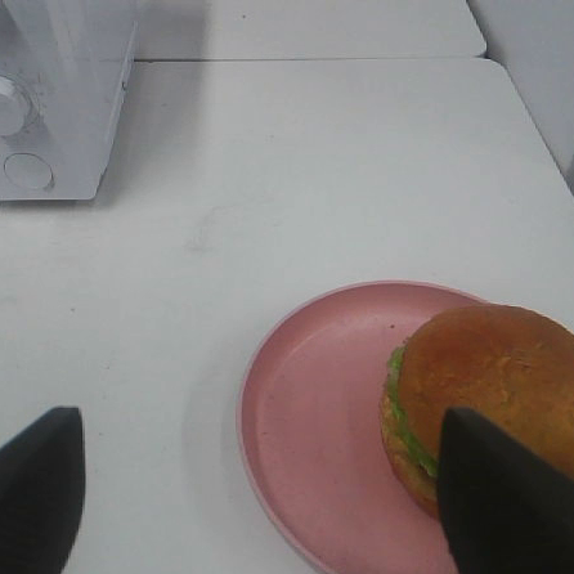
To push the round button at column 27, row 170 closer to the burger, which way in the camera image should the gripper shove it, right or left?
Right
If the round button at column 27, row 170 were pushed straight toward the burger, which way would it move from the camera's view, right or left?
Right
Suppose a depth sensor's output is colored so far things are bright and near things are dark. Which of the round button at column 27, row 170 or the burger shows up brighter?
The round button
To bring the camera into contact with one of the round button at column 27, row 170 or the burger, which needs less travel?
The burger
